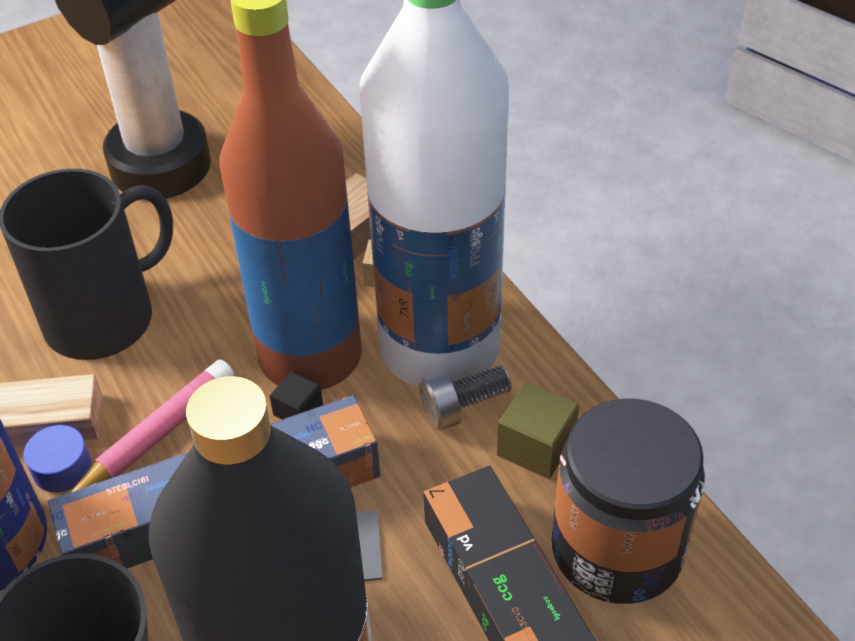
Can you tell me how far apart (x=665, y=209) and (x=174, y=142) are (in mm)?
1293

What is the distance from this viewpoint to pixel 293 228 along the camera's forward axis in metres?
0.739

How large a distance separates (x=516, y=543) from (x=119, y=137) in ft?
1.624

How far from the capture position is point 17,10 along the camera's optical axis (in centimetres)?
256.3

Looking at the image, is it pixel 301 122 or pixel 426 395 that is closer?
pixel 301 122

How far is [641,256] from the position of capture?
204.0cm

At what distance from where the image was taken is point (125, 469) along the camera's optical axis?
0.811 m

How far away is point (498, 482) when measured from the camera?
760mm

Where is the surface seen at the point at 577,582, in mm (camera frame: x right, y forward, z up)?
(91, 739, -160)

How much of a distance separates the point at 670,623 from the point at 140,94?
550 mm

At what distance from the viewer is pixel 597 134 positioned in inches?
88.71

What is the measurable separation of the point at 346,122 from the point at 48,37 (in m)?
0.317

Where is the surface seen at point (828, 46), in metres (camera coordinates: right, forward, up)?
(0.687, 2.075, 0.470)

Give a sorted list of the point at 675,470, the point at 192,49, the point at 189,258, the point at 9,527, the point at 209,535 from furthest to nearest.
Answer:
the point at 192,49, the point at 189,258, the point at 9,527, the point at 675,470, the point at 209,535

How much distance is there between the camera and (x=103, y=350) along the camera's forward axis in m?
0.877

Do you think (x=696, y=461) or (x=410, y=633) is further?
(x=410, y=633)

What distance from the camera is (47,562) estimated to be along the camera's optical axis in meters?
0.680
